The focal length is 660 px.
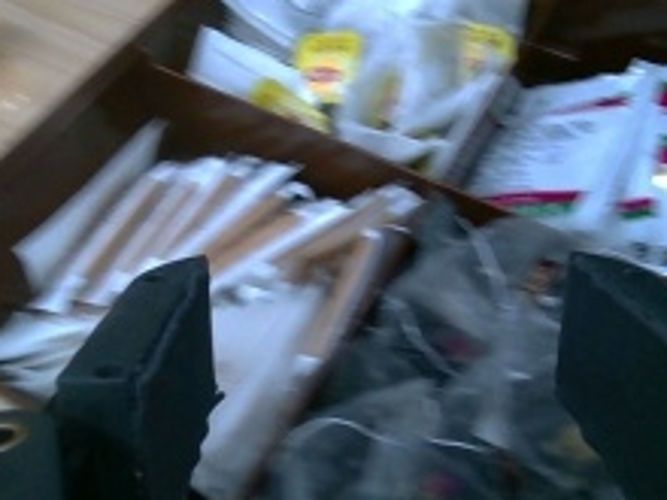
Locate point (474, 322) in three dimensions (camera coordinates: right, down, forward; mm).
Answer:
(40, 21, 189)

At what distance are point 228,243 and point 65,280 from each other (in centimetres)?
5.6

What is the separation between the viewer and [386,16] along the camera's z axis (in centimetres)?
26.2

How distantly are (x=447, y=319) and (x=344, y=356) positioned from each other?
0.103ft

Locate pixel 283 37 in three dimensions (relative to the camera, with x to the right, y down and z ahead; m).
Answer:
(-0.020, -0.086, 0.269)

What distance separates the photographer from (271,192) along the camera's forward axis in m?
0.23

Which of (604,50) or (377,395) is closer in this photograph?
(377,395)

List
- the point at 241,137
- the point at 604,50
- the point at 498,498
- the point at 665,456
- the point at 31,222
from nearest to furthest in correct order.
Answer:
the point at 665,456, the point at 498,498, the point at 31,222, the point at 241,137, the point at 604,50

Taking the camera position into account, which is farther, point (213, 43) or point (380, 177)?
point (213, 43)

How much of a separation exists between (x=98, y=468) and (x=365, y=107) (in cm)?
19.0

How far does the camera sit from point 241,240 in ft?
0.72

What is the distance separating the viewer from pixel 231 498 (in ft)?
0.56

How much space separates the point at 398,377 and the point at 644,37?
7.07 inches

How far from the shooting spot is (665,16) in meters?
0.26

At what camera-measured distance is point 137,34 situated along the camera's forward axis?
0.25 meters

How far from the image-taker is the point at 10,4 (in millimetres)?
356

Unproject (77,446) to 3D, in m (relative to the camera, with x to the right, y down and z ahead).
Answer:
(-0.026, 0.020, 0.067)

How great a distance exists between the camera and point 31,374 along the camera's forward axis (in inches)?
7.29

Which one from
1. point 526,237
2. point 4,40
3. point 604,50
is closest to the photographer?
point 526,237

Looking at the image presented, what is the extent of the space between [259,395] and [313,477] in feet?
0.09

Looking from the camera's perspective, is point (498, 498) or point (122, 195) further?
point (122, 195)

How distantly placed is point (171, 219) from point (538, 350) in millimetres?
131

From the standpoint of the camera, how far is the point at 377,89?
0.24m
